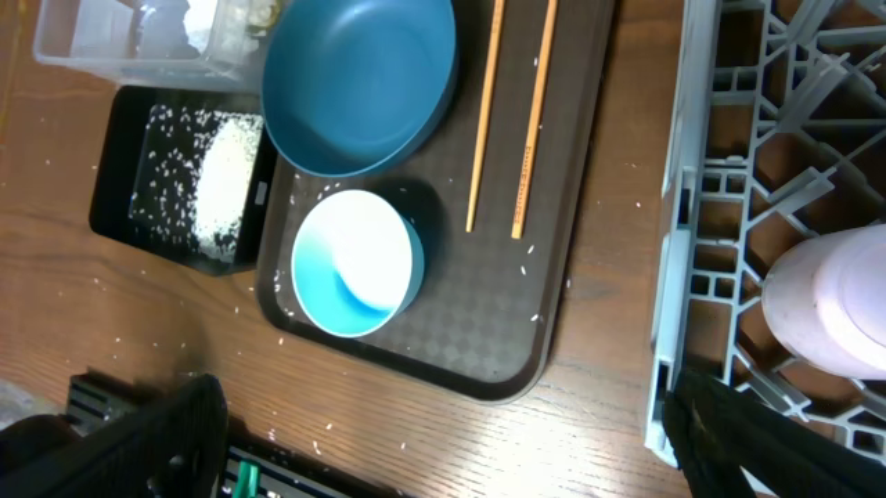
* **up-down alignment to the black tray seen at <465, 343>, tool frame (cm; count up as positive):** -15.2
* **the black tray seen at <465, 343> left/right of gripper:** right
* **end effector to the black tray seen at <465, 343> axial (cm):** 22.8
